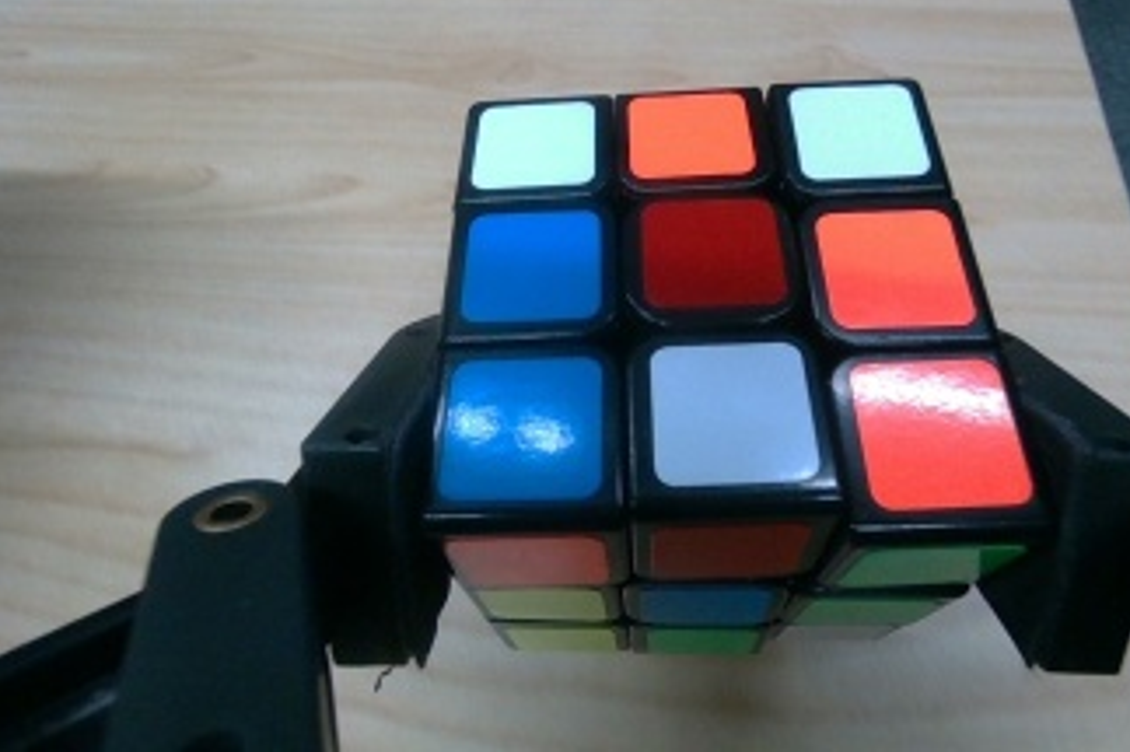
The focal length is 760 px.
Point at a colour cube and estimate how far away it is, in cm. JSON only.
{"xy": [732, 473], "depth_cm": 6.3}
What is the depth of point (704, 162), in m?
0.078
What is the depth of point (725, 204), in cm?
7.5
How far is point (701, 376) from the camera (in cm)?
6.7
